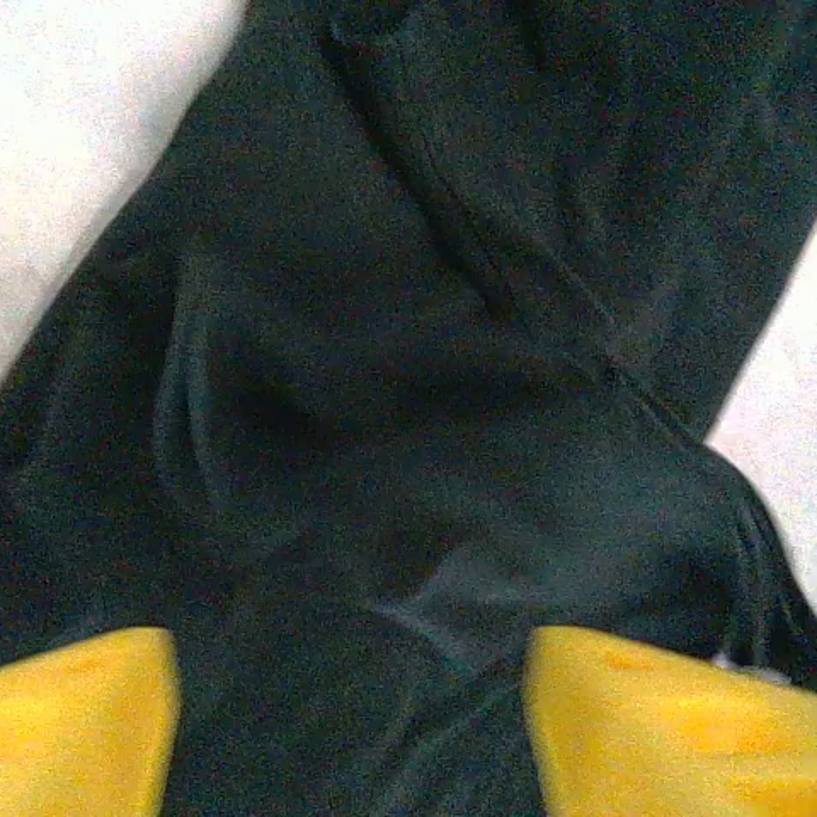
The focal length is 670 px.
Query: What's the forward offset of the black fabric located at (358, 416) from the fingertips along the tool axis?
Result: 9.3 cm
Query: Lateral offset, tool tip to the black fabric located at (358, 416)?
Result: right: 0.3 cm
